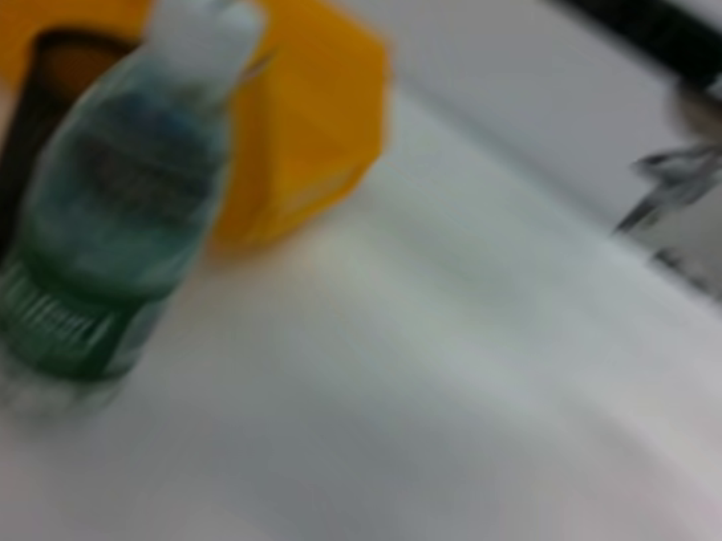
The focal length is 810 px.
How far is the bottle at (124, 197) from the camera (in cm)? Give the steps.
True size ≈ 5.9 cm
Endpoints: (41, 159), (206, 235)
Size in pixels = √((206 − 41)² + (235 − 159)²) = 182 px
Depth = focal length × true size / size in pixels = 810 × 5.9 / 182 = 26.3 cm
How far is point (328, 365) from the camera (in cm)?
41.6
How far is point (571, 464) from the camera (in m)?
0.450
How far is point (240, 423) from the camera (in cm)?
35.5
